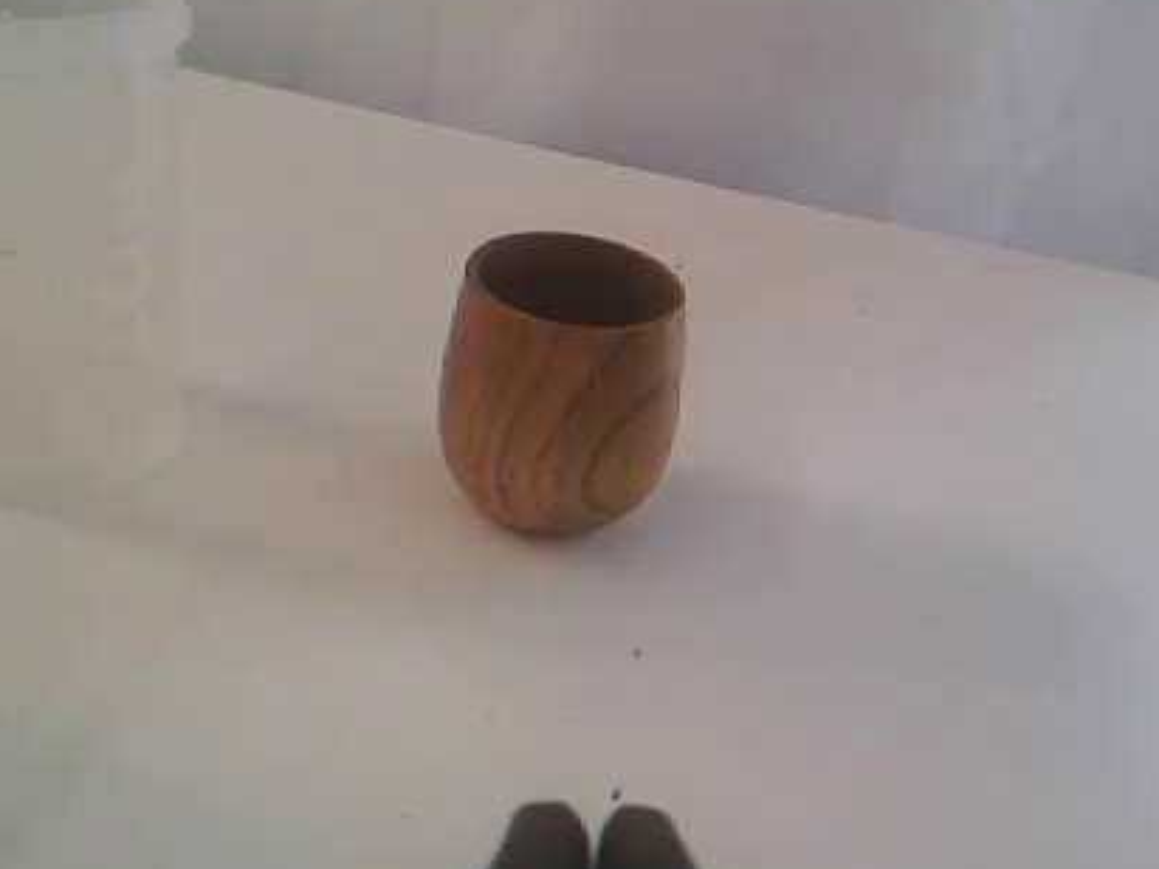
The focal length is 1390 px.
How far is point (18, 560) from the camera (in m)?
0.401
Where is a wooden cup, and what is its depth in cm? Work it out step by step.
Position in the image: (559, 413)
Edge pixels: (547, 535), (575, 235)
Apparent size = sqrt((575 - 547)^2 + (535 - 235)^2) = 301 px
True size ≈ 9.5 cm
Distance from the camera = focal length * true size / apparent size = 1390 * 9.5 / 301 = 43.9 cm
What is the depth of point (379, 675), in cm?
38.0
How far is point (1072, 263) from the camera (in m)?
0.709
